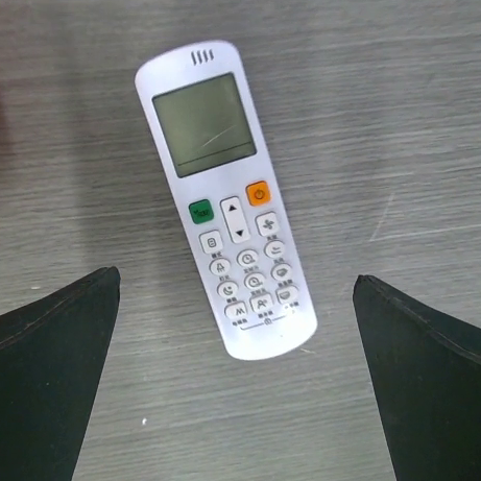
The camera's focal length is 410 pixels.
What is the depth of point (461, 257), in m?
0.221
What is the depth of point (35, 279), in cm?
19.9
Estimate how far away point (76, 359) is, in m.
0.113
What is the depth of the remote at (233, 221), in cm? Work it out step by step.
Real size ≈ 14.6 cm
Opposite edges: (180, 47), (275, 356)
Size in pixels = √((275 - 180)² + (356 - 47)²) = 323 px
Distance = focal length × real size / size in pixels = 410 × 14.6 / 323 = 18.5 cm
